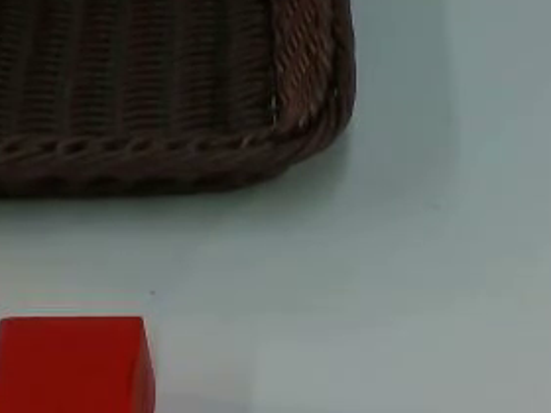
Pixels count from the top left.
The photo places the spot at pixel (294,211) at a depth of 49.0 centimetres.
The spot at pixel (516,197) lies at roughly 49.0 centimetres from the camera.
A string stretched from the spot at pixel (294,211) to the spot at pixel (516,197) would measure 9.1 centimetres.
The spot at pixel (361,260) lies at a distance from the spot at pixel (514,181) of about 7.5 centimetres.
The distance from the spot at pixel (469,156) to the spot at pixel (300,325) is 11.0 centimetres.
Measured from the camera, the spot at pixel (361,260) is 47.3 centimetres away.
